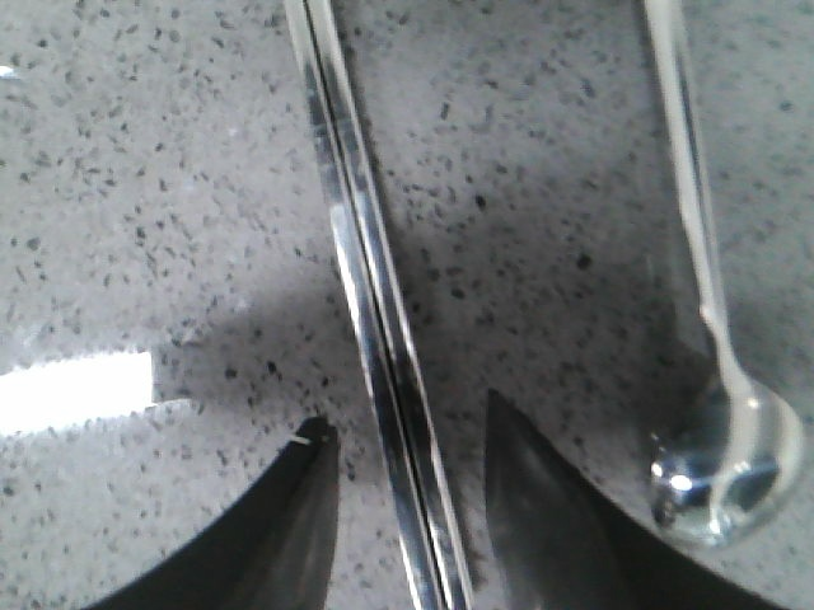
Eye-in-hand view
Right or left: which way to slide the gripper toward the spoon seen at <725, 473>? right
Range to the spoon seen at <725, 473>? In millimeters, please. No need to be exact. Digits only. 150
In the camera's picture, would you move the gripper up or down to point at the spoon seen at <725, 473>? down
